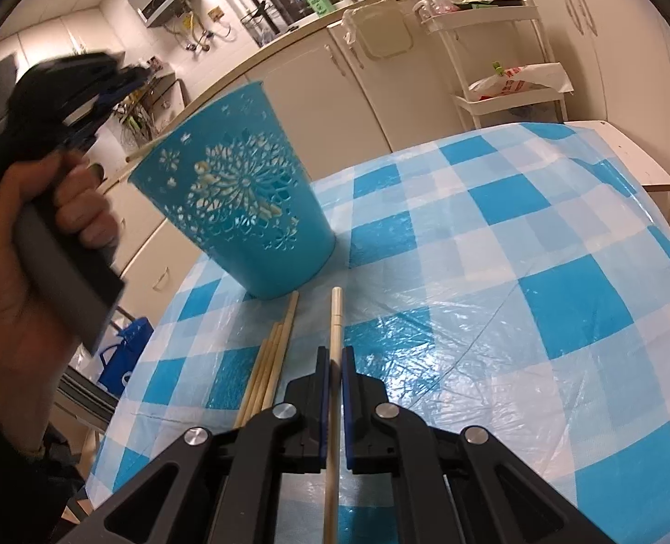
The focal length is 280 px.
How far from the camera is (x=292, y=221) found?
215mm

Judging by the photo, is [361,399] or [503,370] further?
[503,370]

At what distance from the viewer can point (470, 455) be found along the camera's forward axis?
5.5cm

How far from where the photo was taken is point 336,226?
0.937 feet

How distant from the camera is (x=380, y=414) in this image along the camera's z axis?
74 mm

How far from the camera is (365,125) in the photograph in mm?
998

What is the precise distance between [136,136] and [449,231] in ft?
7.09

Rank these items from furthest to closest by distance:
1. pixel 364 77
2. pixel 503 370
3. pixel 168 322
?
pixel 364 77, pixel 168 322, pixel 503 370

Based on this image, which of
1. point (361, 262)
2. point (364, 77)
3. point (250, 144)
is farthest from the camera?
point (364, 77)

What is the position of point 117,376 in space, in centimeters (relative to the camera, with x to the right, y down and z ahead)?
(-59.4, 27.5, 56.3)

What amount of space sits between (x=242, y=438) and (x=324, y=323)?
13.5 centimetres

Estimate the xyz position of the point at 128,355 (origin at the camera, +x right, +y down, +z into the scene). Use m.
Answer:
(-0.543, 0.210, 0.574)

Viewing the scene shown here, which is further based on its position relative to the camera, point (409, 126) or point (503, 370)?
point (409, 126)

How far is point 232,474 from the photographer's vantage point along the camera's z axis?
0.05 m

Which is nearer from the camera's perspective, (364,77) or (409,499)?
(409,499)

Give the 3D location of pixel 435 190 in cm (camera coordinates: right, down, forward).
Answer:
(9.5, -7.8, 25.0)

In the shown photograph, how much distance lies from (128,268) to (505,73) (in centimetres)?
160.2

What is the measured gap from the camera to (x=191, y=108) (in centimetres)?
99.7

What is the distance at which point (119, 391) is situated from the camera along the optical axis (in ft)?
1.83

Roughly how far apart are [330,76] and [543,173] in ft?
3.15

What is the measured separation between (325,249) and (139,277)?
1234mm

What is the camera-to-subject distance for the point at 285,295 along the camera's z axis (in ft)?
0.80

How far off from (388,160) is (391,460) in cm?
34.9
